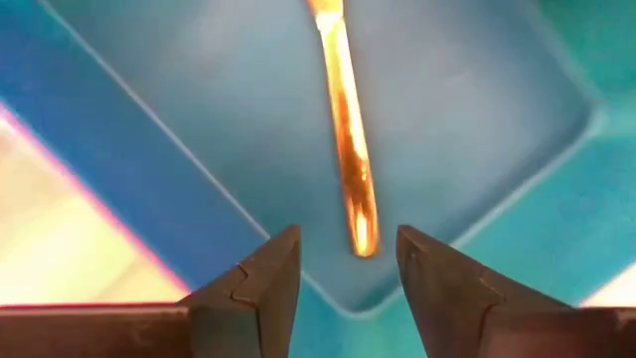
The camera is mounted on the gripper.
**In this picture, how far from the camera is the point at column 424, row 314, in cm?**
8.5

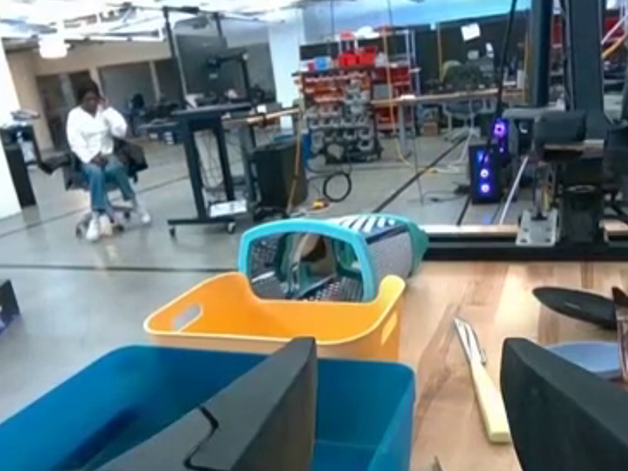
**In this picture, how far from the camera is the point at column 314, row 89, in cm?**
462.1

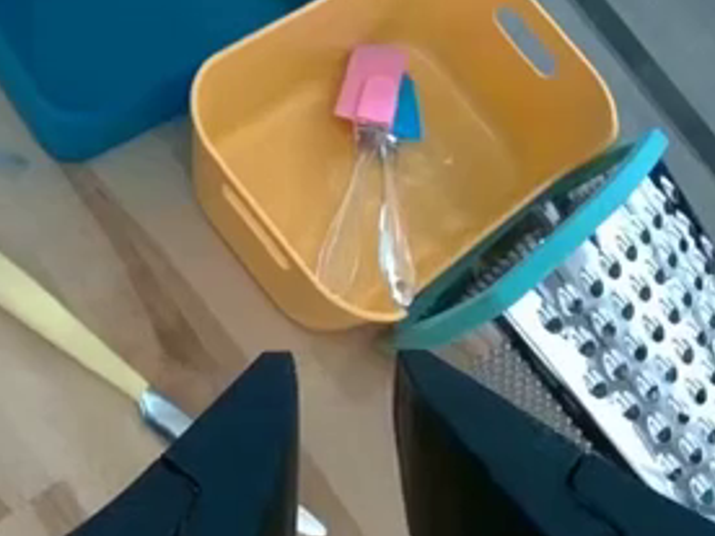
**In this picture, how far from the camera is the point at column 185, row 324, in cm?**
40.9

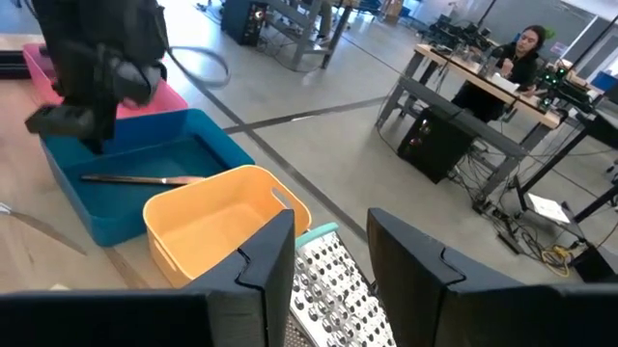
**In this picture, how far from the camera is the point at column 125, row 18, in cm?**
30.3

